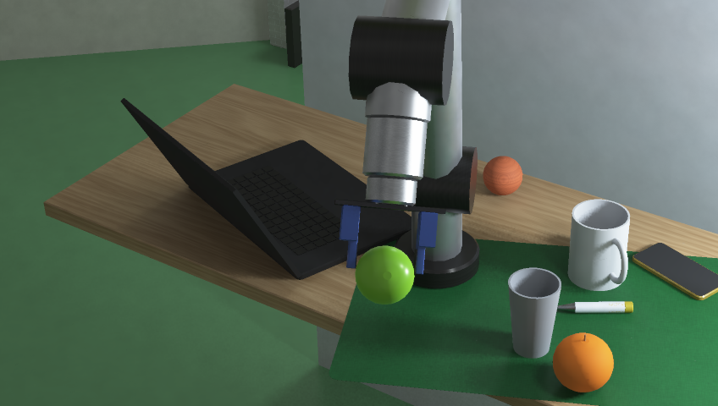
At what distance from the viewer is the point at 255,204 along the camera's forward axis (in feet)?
7.354

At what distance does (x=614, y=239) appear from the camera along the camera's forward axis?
6.491ft

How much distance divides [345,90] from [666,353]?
1.114m

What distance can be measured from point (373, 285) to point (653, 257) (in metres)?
0.701

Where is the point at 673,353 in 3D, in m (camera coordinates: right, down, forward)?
(0.446, 0.214, 1.899)

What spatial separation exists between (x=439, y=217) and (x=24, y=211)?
2.200m

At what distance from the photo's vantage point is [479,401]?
3.011 meters

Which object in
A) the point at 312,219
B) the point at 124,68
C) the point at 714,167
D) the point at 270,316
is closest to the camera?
the point at 312,219

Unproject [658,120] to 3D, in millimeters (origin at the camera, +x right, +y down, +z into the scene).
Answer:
(536, -148, 2400)

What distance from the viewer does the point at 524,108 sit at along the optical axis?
8.398ft

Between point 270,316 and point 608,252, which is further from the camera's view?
point 270,316

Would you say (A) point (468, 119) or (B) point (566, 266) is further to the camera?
(A) point (468, 119)

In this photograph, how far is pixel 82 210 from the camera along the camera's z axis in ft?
7.423

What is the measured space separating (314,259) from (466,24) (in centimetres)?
67.6

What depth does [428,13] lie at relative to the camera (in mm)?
1598

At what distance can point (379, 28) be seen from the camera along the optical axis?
5.095ft

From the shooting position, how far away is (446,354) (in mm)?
1911
